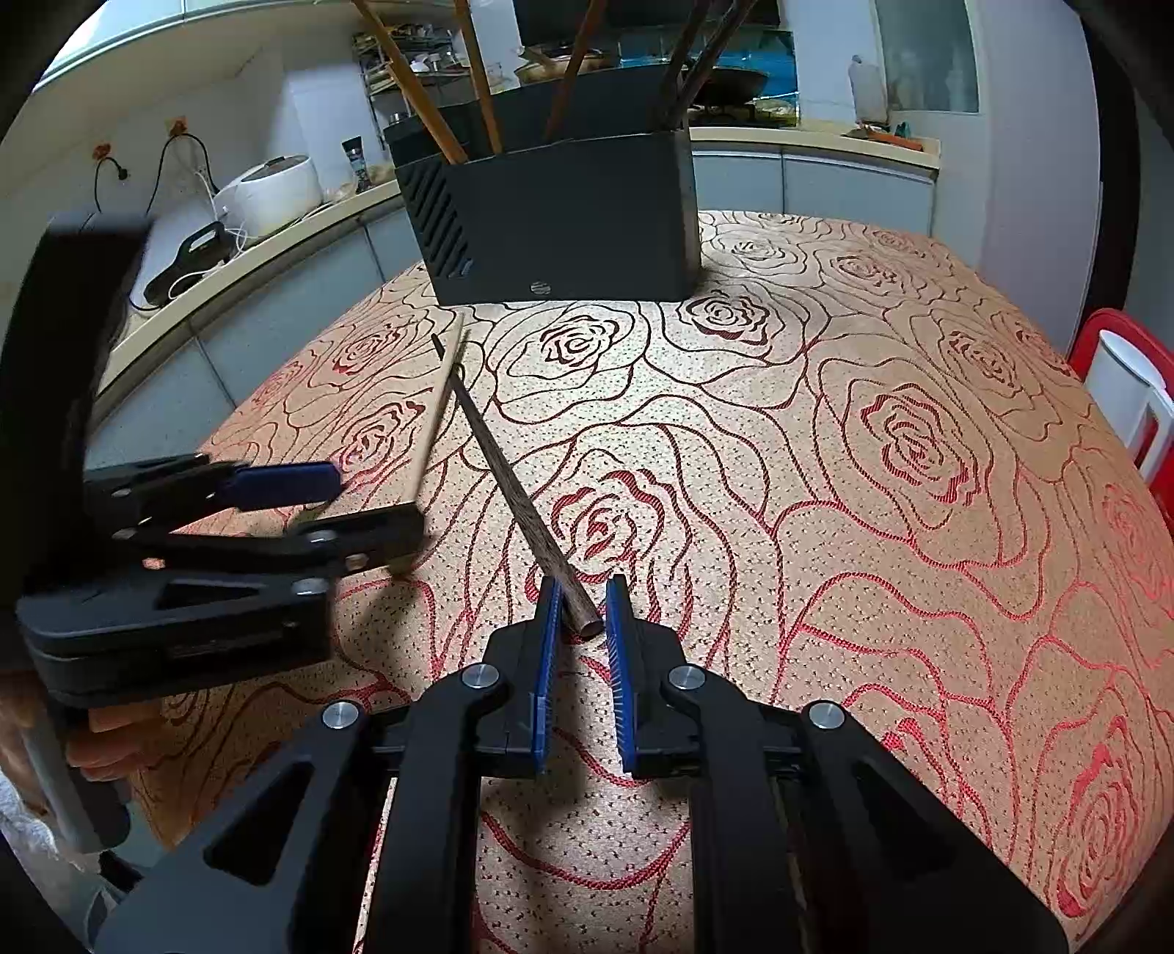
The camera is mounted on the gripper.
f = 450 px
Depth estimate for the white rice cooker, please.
Around 28.9 inches.
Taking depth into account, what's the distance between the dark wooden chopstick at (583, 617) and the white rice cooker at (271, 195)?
About 47.9 inches apart.
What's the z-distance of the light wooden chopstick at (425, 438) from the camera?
Roughly 8.2 inches.
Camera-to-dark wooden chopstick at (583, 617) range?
4.9 inches from the camera.
